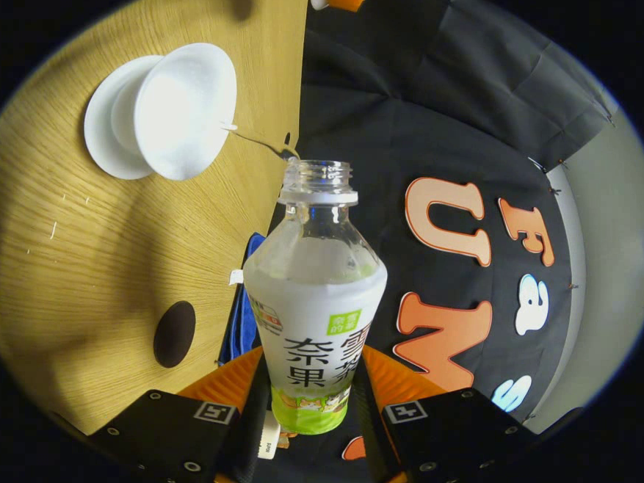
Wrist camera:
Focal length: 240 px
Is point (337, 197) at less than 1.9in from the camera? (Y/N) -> N
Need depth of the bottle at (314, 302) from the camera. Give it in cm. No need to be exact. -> about 7cm
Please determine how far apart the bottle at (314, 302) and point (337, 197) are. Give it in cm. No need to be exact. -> about 4cm
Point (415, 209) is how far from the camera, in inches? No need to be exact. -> about 24in
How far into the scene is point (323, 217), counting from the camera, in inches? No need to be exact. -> about 3in
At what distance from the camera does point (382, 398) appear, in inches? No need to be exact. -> about 3in
